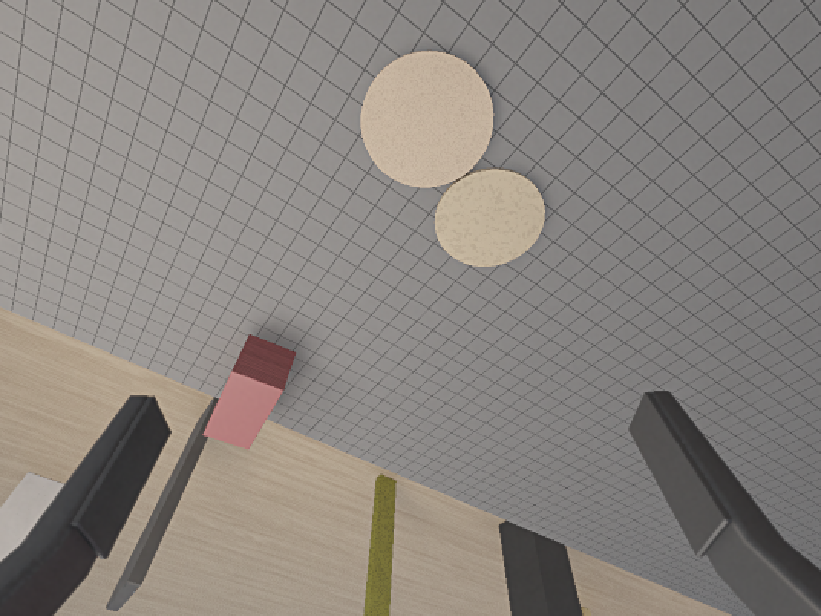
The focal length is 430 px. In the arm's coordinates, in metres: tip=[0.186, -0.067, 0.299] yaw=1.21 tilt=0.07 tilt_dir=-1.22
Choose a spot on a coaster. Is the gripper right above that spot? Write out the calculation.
Coaster: pixel (426, 118)
Where the gripper would land: (414, 107)
Offset right in the image ≈ 0.009 m
Offset up in the image ≈ -0.006 m
Image right, in the arm's axes = (cos(yaw), sin(yaw)) = (cos(1.21), sin(1.21)) = (0.353, 0.936)
Image up, in the arm's axes = (-sin(yaw), cos(yaw)) = (-0.936, 0.353)
Move = offset right · image right + offset up · image up = 0.009 · (0.353, 0.936) + (-0.006) · (-0.936, 0.353) = (0.009, 0.006) m
New position = tip + move = (0.186, -0.067) + (0.009, 0.006) = (0.195, -0.061) m
Length of the move = √(0.009² + 0.006²) = 0.011 m
Lined up (within 0.02 m)? 0.011 < 0.02, so yes
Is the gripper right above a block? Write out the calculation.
Block: pixel (250, 393)
Where the gripper would land: (414, 107)
Offset right in the image ≈ -0.151 m
Offset up in the image ≈ -0.246 m
Image right, in the arm's axes = (cos(yaw), sin(yaw)) = (cos(1.21), sin(1.21)) = (0.353, 0.936)
Image up, in the arm's axes = (-sin(yaw), cos(yaw)) = (-0.936, 0.353)
Move = offset right · image right + offset up · image up = -0.151 · (0.353, 0.936) + (-0.246) · (-0.936, 0.353) = (0.177, -0.228) m
New position = tip + move = (0.186, -0.067) + (0.177, -0.228) = (0.363, -0.295) m
Length of the move = √(0.177² + (-0.228)²) = 0.289 m
Lined up (within 0.02 m)? 0.289 ≥ 0.02, so no
